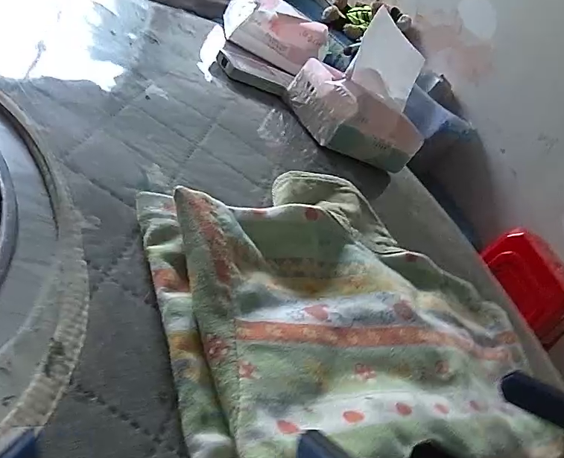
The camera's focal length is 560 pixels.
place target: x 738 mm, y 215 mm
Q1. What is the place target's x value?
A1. The place target's x value is 738 mm.

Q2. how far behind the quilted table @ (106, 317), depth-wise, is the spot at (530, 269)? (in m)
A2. 1.21

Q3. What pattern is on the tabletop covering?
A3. A diamond quilted pattern

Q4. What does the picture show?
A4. A folded, patterned garment lies on a grey quilted surface, with tissue packs and other items near the wall.

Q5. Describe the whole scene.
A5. A green garment with colourful stripes and prints lies folded on a grey, shiny quilted surface. Pink and white tissue packs sit behind it near a worn wall, and a bright red plastic object is at the right. Part of a round object shows at the left edge, and dark gripper tips show along the bottom.

